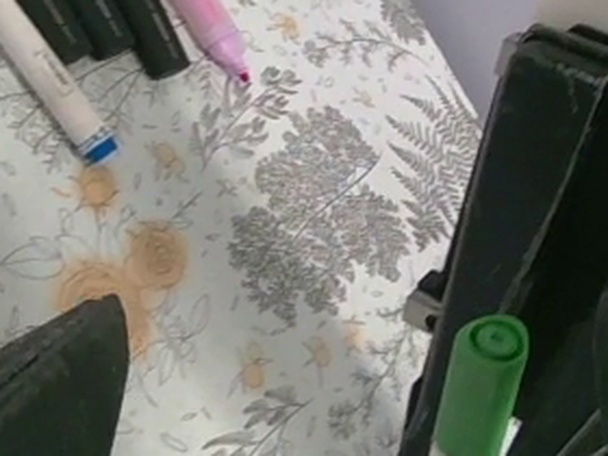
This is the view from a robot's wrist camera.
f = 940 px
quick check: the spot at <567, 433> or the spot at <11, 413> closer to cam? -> The spot at <11, 413>.
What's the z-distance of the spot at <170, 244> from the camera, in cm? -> Around 41.1 cm.
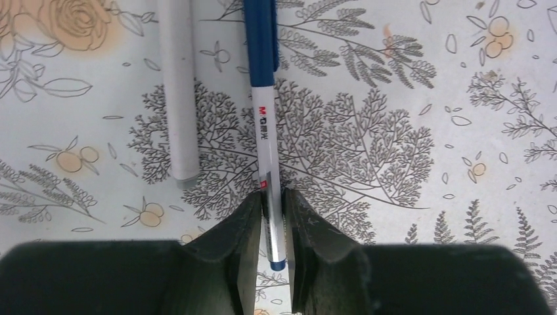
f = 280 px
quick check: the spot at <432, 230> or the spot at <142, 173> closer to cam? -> The spot at <142, 173>.
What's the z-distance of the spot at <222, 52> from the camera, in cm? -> Around 12.7 cm.
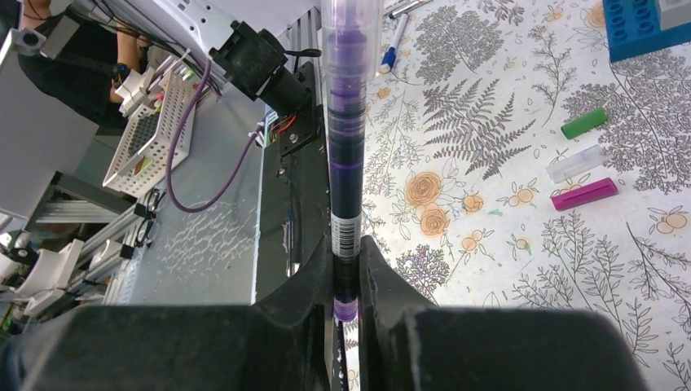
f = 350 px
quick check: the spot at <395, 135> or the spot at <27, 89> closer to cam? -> The spot at <395, 135>.
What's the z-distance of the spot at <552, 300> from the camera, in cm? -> Around 24.7 cm.
